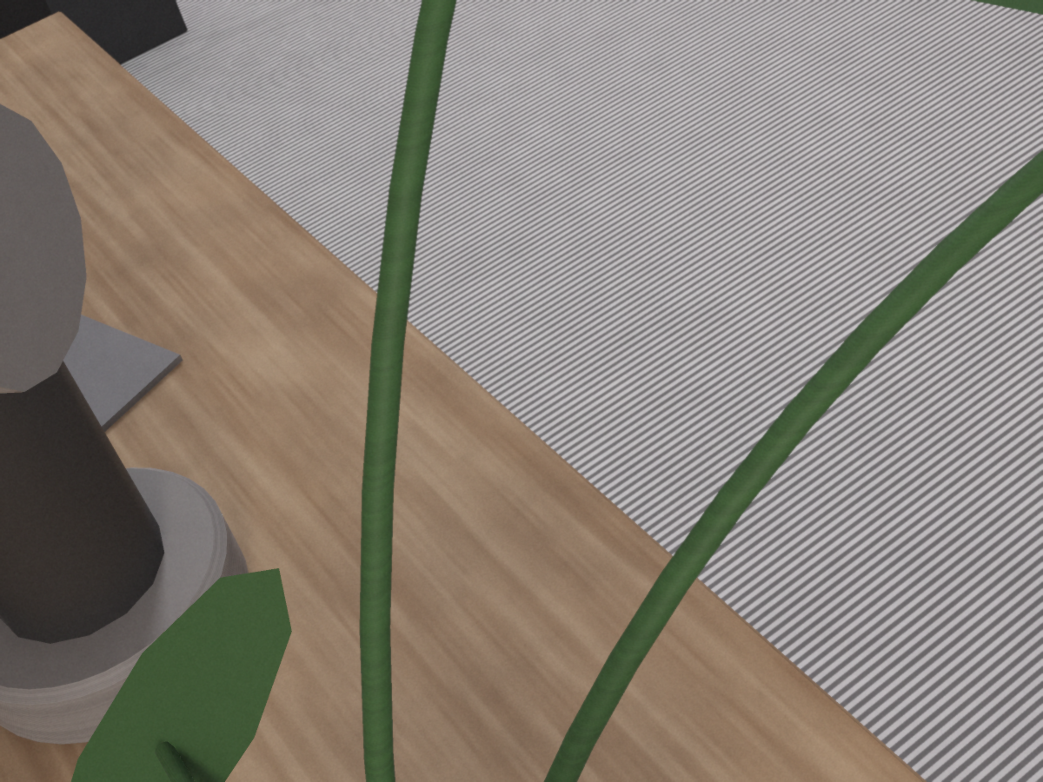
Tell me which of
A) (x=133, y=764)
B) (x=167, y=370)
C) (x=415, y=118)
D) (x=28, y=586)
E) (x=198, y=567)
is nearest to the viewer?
(x=415, y=118)

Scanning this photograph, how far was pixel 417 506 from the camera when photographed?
57.7cm

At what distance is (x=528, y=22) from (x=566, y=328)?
2.782ft

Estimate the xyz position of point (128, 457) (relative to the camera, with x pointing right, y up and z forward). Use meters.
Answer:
(-0.181, -0.031, 0.634)

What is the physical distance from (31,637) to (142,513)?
0.061 metres

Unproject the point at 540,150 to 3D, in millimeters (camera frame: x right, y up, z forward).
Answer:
(30, 381, 2177)

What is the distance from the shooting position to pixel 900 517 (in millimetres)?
1527

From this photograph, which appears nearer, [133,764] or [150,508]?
[133,764]

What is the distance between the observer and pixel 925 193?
191.9 cm

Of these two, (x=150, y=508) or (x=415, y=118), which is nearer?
(x=415, y=118)

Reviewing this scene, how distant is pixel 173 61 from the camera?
2.632 meters

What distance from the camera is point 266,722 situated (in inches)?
20.20

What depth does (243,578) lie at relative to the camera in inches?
10.52

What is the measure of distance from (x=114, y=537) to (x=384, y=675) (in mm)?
352

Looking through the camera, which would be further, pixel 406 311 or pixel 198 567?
pixel 198 567

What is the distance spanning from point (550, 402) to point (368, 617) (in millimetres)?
1593

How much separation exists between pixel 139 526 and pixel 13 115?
0.166 metres

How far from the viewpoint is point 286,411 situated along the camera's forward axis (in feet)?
2.085

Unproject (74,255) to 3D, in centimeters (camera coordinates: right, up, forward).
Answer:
(-14.8, 4.5, 45.6)

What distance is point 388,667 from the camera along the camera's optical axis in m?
0.177

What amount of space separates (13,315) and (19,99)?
21.45 inches

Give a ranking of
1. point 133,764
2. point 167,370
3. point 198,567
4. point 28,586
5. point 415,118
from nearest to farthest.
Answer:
point 415,118, point 133,764, point 28,586, point 198,567, point 167,370

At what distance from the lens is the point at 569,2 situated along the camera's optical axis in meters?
2.499
